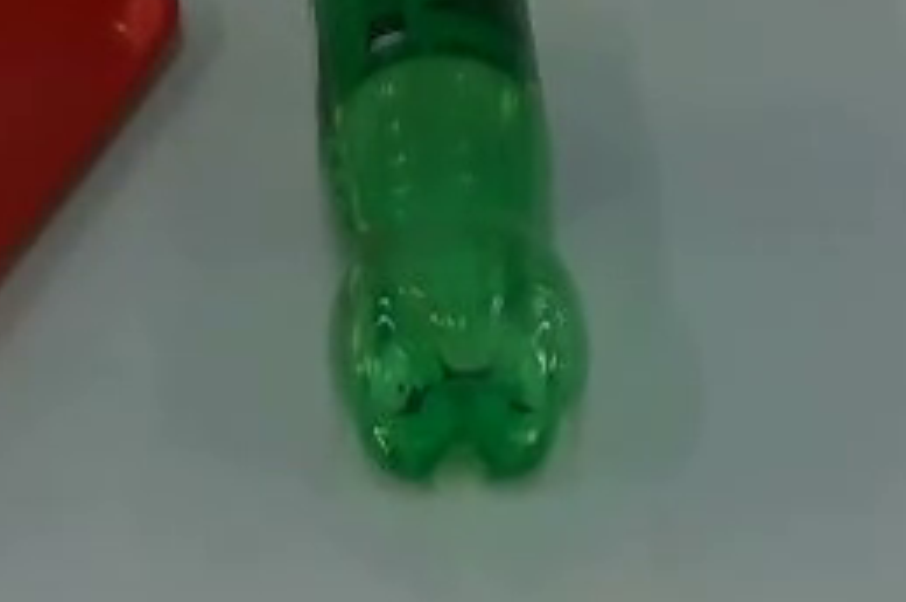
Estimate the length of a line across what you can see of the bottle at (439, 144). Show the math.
Actual size ≈ 5.6 cm
Edge pixels: (325, 153), (548, 136)
Apparent size = √((548 - 325)² + (153 - 136)²) = 224 px
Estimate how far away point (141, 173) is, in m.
0.59
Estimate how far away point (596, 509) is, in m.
0.51
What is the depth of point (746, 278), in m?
0.56
